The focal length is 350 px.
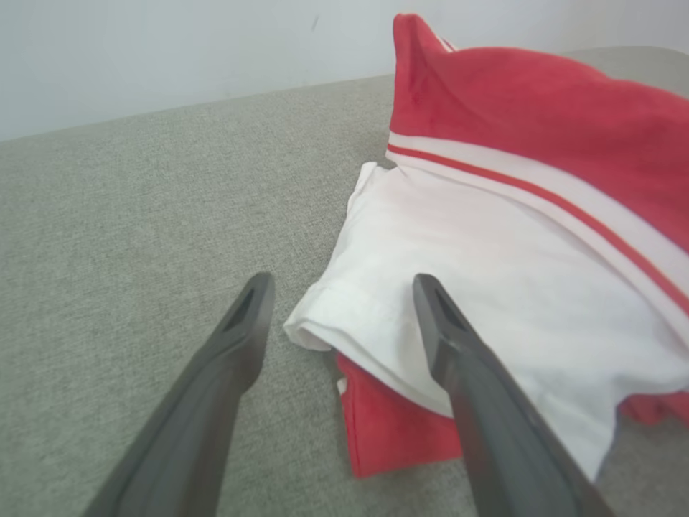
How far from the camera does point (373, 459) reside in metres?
0.10

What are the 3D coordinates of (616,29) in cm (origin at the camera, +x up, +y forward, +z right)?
(41.8, 63.3, 49.4)

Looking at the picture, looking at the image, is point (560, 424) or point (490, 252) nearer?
point (560, 424)

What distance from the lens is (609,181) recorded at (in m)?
0.12

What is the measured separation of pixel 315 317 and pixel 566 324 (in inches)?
3.06

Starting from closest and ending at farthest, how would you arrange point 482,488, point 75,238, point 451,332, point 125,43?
point 482,488 < point 451,332 < point 75,238 < point 125,43

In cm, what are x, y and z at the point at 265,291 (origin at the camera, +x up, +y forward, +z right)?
(-0.9, 9.9, -2.3)

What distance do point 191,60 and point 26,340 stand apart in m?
0.37

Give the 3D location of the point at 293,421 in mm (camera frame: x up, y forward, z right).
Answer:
(-53, 111, -17)

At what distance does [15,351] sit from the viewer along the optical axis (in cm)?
11.4

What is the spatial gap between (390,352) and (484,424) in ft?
0.14

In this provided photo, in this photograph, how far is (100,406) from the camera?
106mm

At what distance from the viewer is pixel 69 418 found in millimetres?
103

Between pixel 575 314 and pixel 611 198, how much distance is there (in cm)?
4.8

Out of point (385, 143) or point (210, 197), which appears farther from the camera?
point (385, 143)

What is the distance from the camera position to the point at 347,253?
5.16 inches

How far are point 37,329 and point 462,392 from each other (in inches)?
5.81

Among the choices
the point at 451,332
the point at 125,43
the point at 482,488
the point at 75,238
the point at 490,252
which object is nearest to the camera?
the point at 482,488

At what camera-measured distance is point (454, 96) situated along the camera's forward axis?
0.15m

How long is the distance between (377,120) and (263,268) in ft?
0.54

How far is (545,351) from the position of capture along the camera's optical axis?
10.2 cm

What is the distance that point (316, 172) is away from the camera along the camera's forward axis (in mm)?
204
